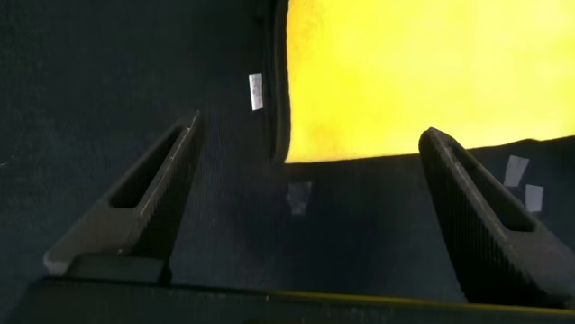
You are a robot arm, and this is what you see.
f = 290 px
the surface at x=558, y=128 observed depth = 0.248 meters.
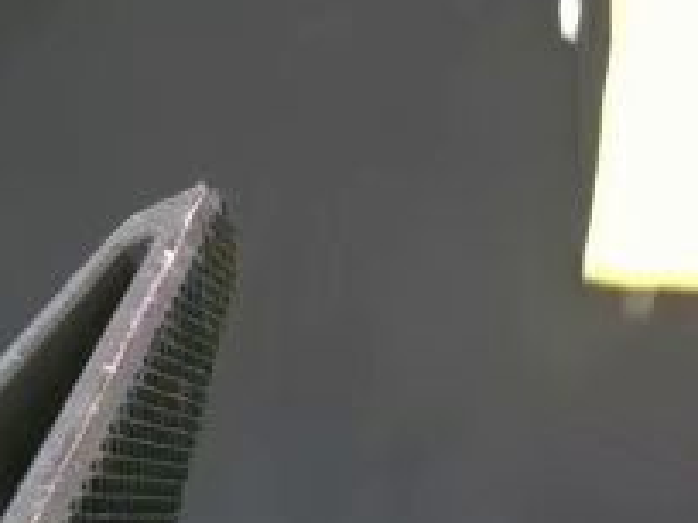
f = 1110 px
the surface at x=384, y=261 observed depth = 0.478 meters.
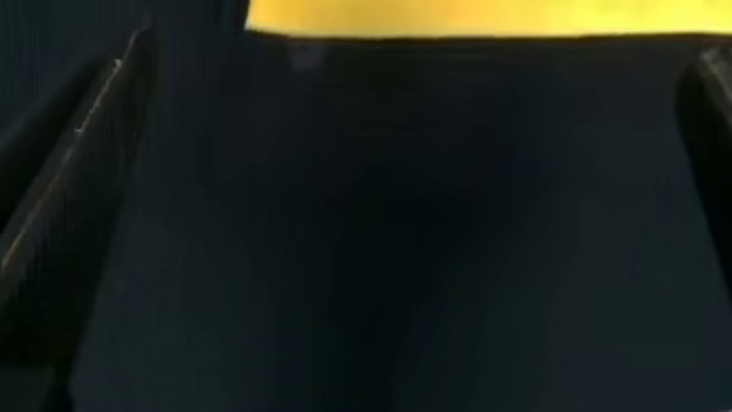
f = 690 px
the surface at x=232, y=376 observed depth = 0.270 meters.
